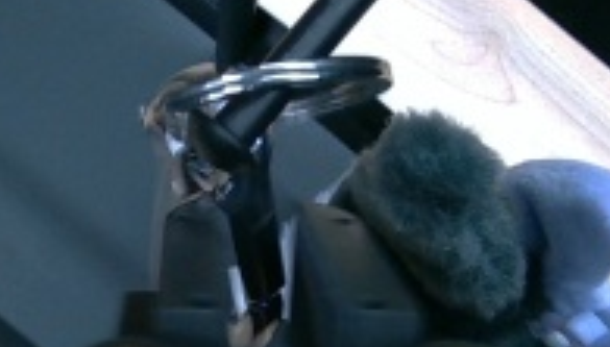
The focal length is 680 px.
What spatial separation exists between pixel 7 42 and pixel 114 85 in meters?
0.043

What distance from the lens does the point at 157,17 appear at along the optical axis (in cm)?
25.5

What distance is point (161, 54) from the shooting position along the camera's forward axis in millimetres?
254

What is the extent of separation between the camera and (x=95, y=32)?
25.1 cm

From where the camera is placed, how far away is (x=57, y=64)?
24.8 centimetres

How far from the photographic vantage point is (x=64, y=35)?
0.817ft

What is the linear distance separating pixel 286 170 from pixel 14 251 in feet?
0.346

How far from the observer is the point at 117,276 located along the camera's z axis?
24.3 centimetres

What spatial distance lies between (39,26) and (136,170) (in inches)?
2.57

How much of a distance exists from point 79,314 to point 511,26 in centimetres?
19.5

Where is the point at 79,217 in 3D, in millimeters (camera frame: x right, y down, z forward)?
(-84, 16, 243)

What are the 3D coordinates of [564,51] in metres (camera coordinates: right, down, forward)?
(0.096, -0.045, 0.279)

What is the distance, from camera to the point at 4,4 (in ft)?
0.811

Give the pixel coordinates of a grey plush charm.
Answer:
(448, 220)

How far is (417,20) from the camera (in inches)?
10.69

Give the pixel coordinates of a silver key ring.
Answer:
(323, 76)
